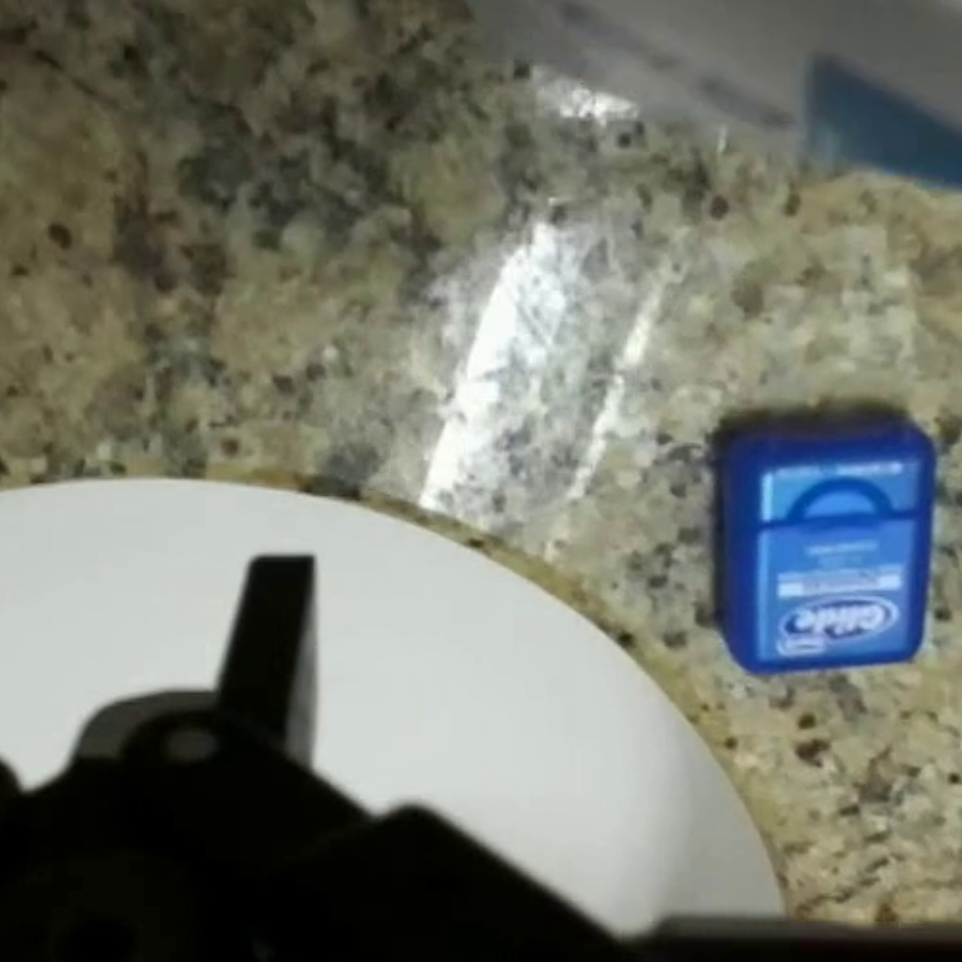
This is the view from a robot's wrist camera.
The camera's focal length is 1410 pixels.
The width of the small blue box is 4.1 centimetres.
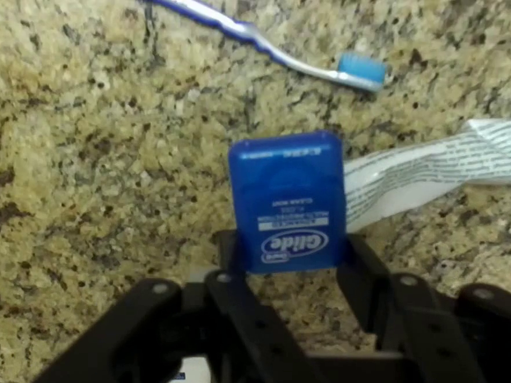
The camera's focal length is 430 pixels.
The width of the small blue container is 4.0 centimetres.
